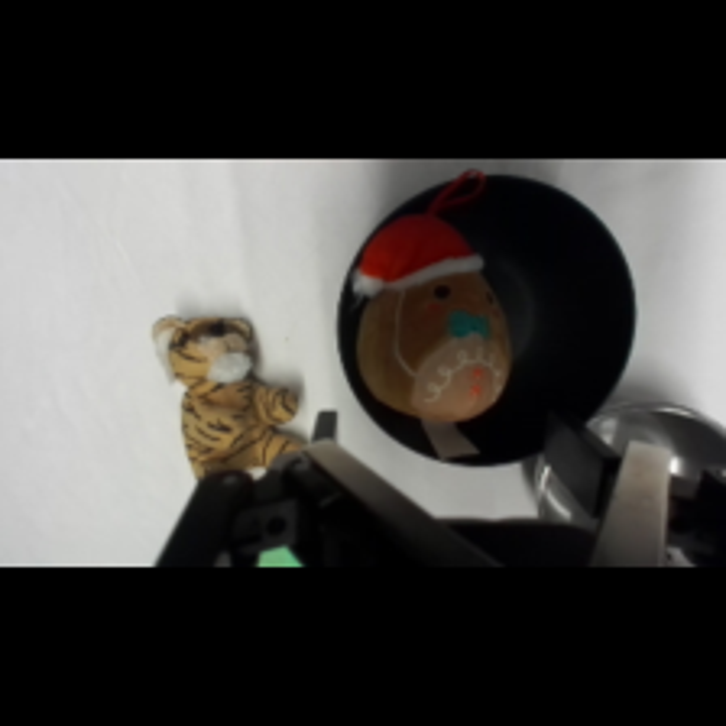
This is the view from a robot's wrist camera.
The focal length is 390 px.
[request] Compare the point at [264, 260] with the point at [115, 507]: which one is closer to the camera?
[reply] the point at [264, 260]
[request] Which has the larger distance to the camera, the point at [351, 306] or the point at [491, 264]?
[reply] the point at [491, 264]
[request] Find the distance between the point at [222, 260] and the camera.
[reply] 30.5cm
[request] How much distance separates the camera from the point at [234, 286]?
[reply] 30.8cm
[request] How far does the camera sit from the point at [222, 296]?
[reply] 31.0cm
